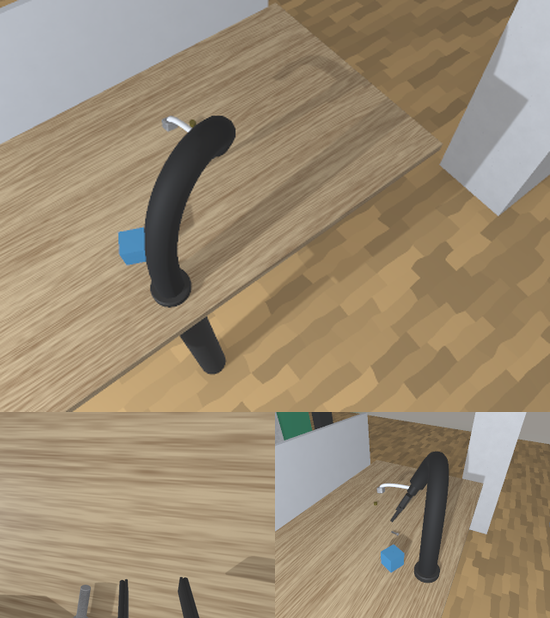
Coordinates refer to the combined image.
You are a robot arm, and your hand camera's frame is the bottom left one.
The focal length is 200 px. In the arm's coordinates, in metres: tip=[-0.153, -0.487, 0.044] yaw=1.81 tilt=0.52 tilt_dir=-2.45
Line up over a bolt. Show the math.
Bolt: pixel (83, 602)
Going straight down, the gripper lands at: (158, 568)
Offset right in the image: about -0.056 m
Offset up in the image: about -0.027 m
Image right, in the arm's axes = (cos(yaw), sin(yaw)) = (cos(1.81), sin(1.81)) = (-0.237, 0.972)
Image up, in the arm's axes = (-sin(yaw), cos(yaw)) = (-0.972, -0.237)
Move = offset right * image right + offset up * image up = -0.056 * (-0.237, 0.972) + (-0.027) * (-0.972, -0.237) = (0.040, -0.048) m
Target = tip + move = (-0.153, -0.487) + (0.040, -0.048) = (-0.113, -0.535) m
Distance to move = sqrt(0.040^2 + (-0.048)^2) = 0.062 m
Lined up before moving (within 0.02 m)? 0.062 >= 0.02, so no
